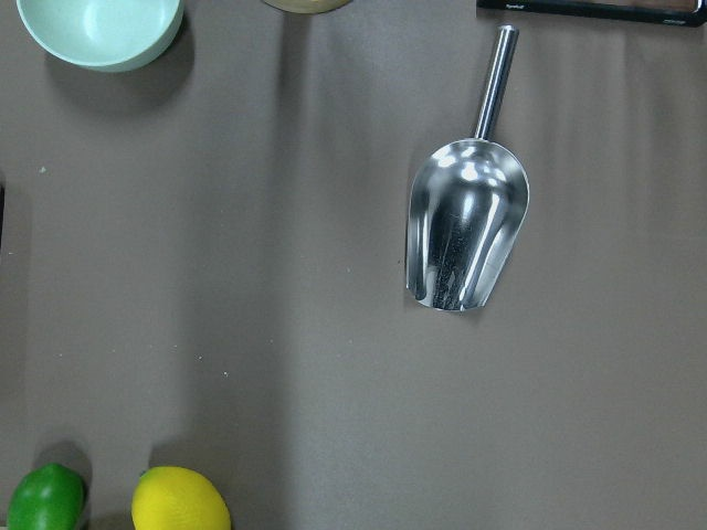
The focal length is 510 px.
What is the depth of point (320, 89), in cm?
46.4
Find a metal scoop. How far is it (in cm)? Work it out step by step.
Location: (470, 188)
Edges: (436, 152), (528, 190)
Span in pixels = √((528 - 436)² + (190 - 152)²) = 100 px
Actual span ≈ 8.2 cm
Distance from the camera = focal length · actual span / span in pixels = 510 · 8.2 / 100 = 41.8 cm
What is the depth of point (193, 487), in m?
0.415
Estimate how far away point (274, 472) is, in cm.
45.0
